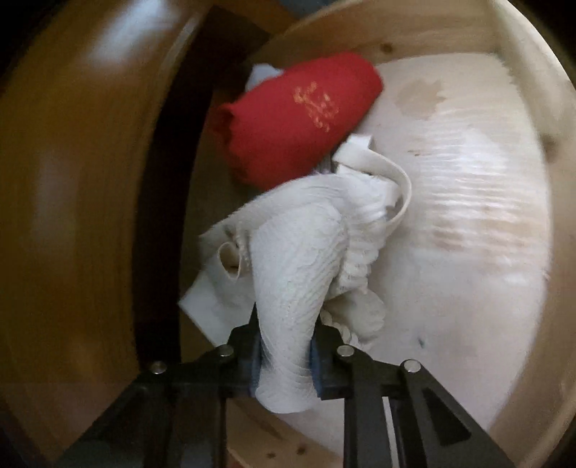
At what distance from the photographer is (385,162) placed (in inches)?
4.10

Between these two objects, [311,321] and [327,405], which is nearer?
[311,321]

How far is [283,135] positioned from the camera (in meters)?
0.117

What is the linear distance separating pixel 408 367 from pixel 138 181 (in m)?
0.141

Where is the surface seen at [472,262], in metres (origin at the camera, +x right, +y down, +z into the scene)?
(0.115, 0.009, 0.097)

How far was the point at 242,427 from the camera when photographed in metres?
0.174

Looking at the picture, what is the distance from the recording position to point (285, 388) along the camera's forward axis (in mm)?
88

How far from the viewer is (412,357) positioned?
0.389 ft

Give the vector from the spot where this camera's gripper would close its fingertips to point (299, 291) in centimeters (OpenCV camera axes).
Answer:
(0.7, -1.7, -4.3)

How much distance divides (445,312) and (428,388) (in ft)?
0.249

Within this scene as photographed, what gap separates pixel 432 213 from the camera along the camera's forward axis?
118 millimetres

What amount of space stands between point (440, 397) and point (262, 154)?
14.8 cm

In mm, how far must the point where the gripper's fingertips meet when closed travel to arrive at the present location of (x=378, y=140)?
140

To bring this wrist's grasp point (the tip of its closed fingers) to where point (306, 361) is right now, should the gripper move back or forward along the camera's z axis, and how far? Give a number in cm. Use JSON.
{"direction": "back", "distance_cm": 4.2}

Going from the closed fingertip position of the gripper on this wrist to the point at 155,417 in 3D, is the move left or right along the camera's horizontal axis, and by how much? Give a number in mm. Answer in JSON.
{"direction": "left", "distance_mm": 38}

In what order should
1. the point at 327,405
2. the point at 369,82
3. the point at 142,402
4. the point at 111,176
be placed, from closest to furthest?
the point at 142,402
the point at 111,176
the point at 369,82
the point at 327,405

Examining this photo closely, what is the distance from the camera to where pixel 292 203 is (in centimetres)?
9.6

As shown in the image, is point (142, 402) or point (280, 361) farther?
point (280, 361)

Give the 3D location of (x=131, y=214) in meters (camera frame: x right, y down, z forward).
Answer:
(-0.071, -0.016, 0.085)

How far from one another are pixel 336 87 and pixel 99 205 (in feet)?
0.502

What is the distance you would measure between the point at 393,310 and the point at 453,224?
0.070 metres

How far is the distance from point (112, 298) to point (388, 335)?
16.8 cm

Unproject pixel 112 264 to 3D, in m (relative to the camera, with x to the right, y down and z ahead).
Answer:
(-0.078, 0.008, 0.078)

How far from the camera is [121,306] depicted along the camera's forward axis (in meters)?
0.082

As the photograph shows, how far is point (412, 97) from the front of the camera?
120 millimetres

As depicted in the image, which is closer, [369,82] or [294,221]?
[294,221]

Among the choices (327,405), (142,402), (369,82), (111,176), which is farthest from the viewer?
(327,405)
